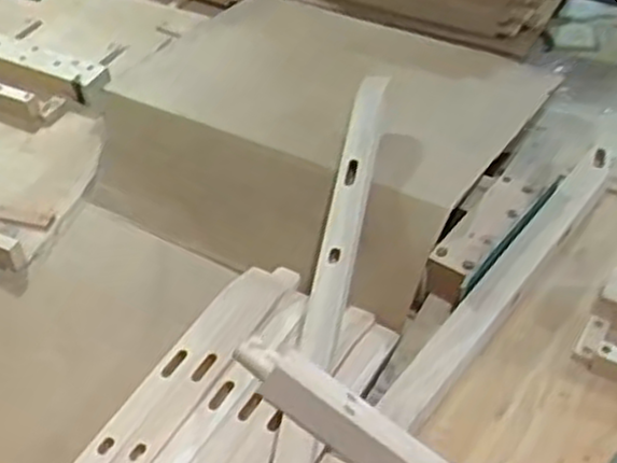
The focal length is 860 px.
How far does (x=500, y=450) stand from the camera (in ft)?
2.80

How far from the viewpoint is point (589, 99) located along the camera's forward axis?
1295mm

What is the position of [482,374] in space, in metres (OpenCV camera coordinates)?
(0.180, 0.147, 0.896)

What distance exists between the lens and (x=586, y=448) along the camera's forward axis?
2.790ft

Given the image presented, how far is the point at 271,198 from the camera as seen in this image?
1113 mm

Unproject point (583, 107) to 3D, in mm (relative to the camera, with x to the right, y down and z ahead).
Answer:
(402, -182, 1279)

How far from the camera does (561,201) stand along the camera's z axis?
3.408ft

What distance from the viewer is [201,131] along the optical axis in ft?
3.57

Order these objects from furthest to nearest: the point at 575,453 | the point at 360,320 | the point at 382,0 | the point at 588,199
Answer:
1. the point at 382,0
2. the point at 588,199
3. the point at 360,320
4. the point at 575,453

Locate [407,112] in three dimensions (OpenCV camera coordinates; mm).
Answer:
(131, -157, 1144)

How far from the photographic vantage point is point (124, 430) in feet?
2.83

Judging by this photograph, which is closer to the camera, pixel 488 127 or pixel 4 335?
pixel 4 335

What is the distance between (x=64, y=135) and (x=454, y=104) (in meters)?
0.56

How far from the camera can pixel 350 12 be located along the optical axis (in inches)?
54.47

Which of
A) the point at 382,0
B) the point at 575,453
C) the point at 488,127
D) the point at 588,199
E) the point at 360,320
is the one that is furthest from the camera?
the point at 382,0

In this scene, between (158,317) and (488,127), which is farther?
(488,127)

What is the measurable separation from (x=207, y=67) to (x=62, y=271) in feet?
1.36

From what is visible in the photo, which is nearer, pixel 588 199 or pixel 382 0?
pixel 588 199

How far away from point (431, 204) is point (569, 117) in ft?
1.22

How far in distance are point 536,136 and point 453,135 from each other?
5.96 inches

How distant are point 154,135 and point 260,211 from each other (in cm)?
16.9

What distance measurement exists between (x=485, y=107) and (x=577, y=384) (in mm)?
444

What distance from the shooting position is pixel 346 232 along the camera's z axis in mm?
896
